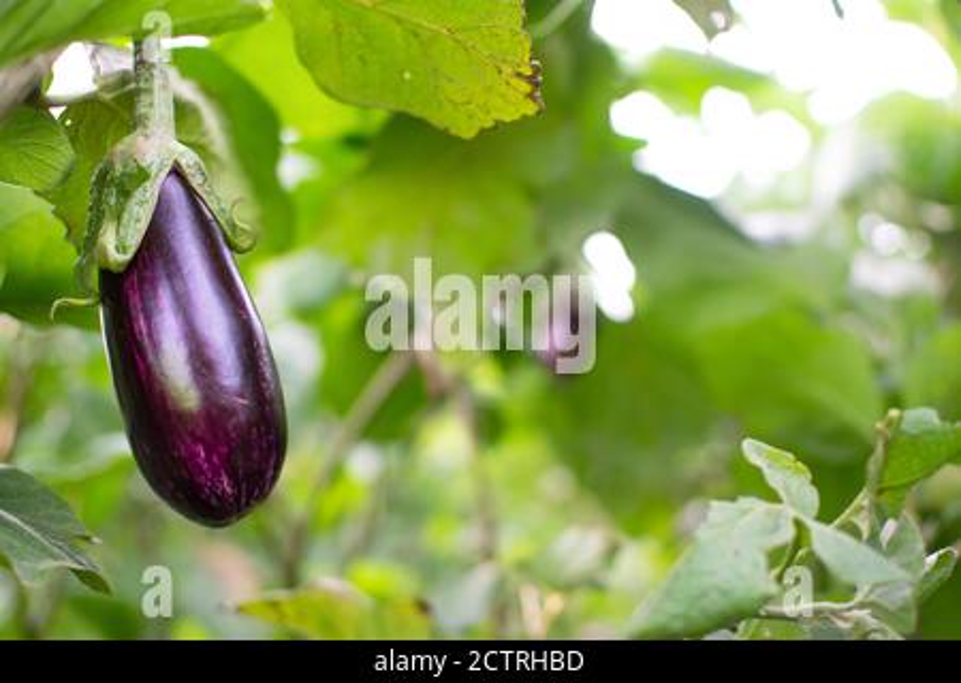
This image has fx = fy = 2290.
Taking its longest dimension, the green calyx at 144,176 measures about 120 mm.
The longest side of the purple eggplant at 195,368 is approximately 140 mm.
The green calyx at 144,176 sits 928 mm from the camera.
The estimated distance from the purple eggplant at 195,368 to the green calyx at 144,176 is 82 mm.
The width of the green calyx at 144,176 is 67 mm.
By my estimate, the purple eggplant at 195,368 is 917 mm from the camera.
